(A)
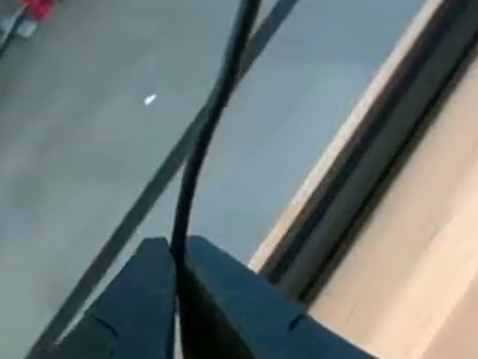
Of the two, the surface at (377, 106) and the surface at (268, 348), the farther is the surface at (377, 106).
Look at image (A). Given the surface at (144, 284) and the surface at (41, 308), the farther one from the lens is the surface at (41, 308).
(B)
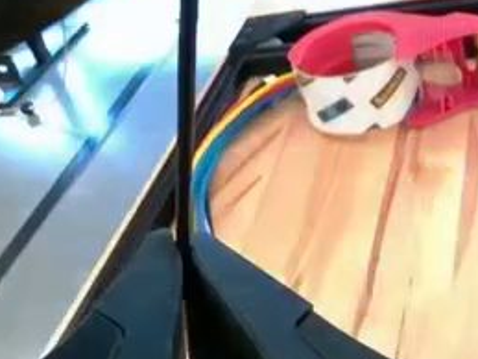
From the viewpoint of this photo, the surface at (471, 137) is forty-three centimetres away.
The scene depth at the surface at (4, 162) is two hundred twenty-one centimetres.
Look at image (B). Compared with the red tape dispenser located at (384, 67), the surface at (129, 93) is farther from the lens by one hundred ninety-five centimetres.
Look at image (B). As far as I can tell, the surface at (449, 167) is forty-one centimetres from the camera.
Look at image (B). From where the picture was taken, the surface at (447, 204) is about thirty-nine centimetres away.
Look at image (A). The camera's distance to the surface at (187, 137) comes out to one hundred sixty-nine centimetres.
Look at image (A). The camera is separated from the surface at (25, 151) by two hundred fifteen centimetres.
